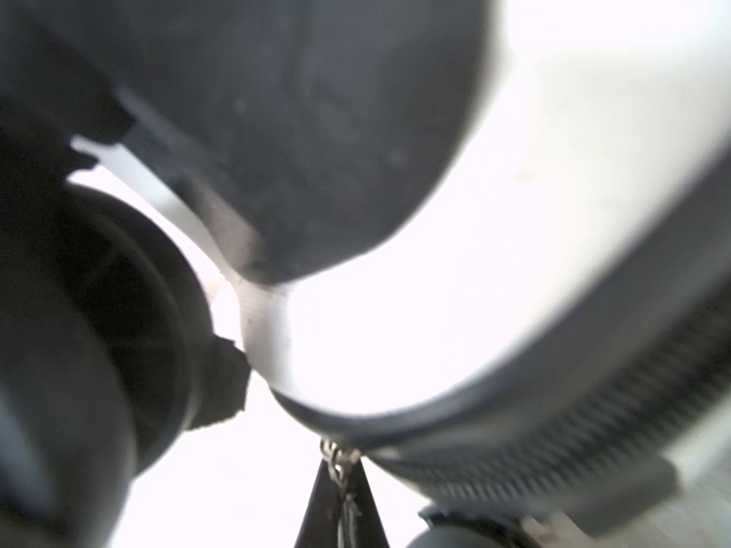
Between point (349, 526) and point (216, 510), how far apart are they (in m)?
0.272

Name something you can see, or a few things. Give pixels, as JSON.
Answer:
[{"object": "black teeth", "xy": [622, 403]}]

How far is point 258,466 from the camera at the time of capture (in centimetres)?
25.2

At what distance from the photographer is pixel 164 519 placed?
289 millimetres

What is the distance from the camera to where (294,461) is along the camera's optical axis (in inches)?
9.16

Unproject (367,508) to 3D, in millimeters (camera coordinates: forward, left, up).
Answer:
(67, 0, -50)

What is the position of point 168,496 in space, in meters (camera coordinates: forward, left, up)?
(0.306, 0.220, -0.232)

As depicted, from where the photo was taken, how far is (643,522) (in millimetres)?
118

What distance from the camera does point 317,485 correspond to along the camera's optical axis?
2.92 inches

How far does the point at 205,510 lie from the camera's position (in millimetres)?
259

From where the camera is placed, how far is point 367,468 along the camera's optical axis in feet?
0.616

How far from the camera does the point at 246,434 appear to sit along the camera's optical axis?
0.945 feet
